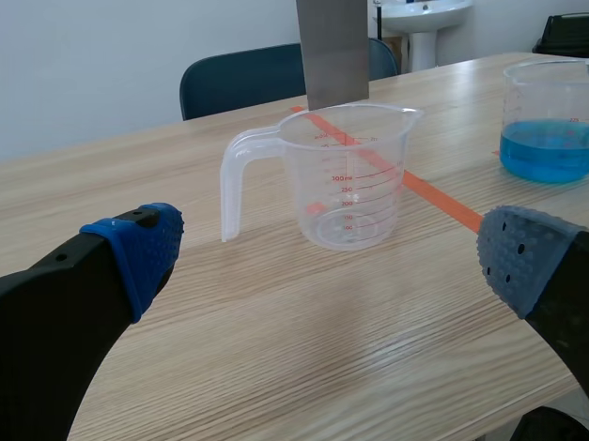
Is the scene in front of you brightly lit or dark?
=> Brightly lit
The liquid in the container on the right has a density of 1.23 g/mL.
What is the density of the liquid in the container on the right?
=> 1.23 g/mL
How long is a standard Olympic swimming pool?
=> 50 metres
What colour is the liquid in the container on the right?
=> Blue
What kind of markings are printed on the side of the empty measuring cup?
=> Red measurement graduations
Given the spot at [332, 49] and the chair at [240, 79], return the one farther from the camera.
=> chair
